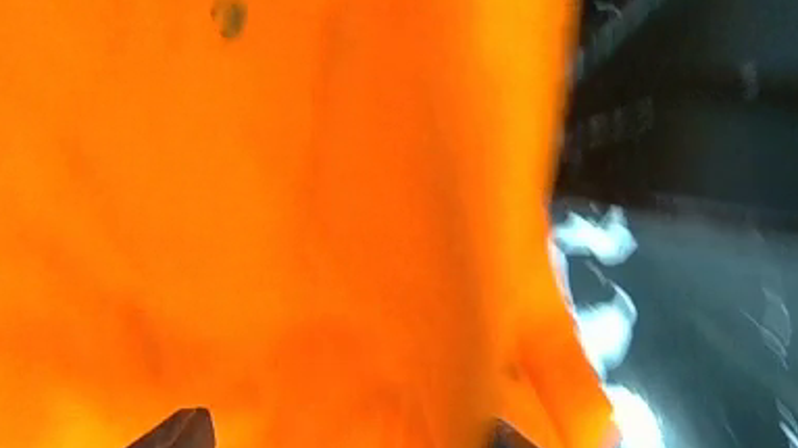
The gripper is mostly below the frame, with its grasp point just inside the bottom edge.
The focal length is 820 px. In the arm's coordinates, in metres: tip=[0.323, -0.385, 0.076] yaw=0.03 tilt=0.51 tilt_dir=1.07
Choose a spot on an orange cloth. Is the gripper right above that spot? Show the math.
Orange cloth: pixel (90, 128)
Going straight down, the gripper lands at: (318, 389)
Error right in the image: about -0.038 m
Error up in the image: about 0.051 m
Image right, in the arm's axes = (cos(yaw), sin(yaw)) = (cos(0.03), sin(0.03)) = (1.000, 0.030)
Image up, in the arm's axes = (-sin(yaw), cos(yaw)) = (-0.030, 1.000)
Move = error right * image right + error up * image up = -0.038 * (1.000, 0.030) + 0.051 * (-0.030, 1.000) = (-0.040, 0.050) m
Goal = tip + move = (0.323, -0.385) + (-0.040, 0.050) = (0.283, -0.335) m
Length of the move = sqrt((-0.040)^2 + 0.050^2) = 0.064 m
Lined up (within 0.02 m)? 0.064 >= 0.02, so no
